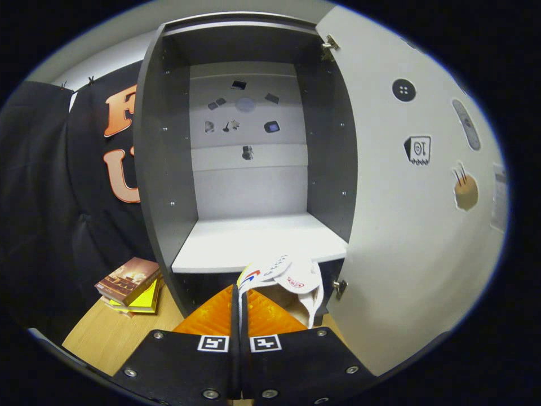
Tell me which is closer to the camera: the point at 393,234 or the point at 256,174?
the point at 393,234

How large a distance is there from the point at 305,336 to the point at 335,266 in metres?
0.332

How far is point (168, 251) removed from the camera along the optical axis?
0.902 feet

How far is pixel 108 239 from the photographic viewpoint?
642mm

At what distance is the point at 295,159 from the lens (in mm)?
538

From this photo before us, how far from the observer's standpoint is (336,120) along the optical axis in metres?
0.339

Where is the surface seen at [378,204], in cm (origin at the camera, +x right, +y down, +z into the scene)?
(16.3, 0.1, 24.3)

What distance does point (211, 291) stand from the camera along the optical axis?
43.8 centimetres

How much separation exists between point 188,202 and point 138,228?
47.7cm

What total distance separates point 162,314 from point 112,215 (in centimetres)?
58.0

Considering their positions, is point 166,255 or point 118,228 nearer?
point 166,255

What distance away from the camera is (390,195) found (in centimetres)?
21.8

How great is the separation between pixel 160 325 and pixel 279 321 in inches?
22.20

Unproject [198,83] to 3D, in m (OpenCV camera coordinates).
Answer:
(-0.203, -0.435, 0.428)

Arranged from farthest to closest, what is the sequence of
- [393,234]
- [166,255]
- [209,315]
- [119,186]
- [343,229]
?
[119,186] > [343,229] > [166,255] > [393,234] > [209,315]

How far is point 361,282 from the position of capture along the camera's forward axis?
269 mm

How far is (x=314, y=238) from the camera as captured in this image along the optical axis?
0.390 m

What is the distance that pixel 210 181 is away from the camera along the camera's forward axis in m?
0.513

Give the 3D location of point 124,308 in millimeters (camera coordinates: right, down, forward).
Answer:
(-432, 374, 338)

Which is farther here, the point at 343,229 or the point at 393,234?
the point at 343,229

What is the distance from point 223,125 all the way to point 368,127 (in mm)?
398

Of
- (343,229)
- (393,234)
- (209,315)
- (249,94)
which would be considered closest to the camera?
(209,315)

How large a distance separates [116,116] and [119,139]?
5.51 inches
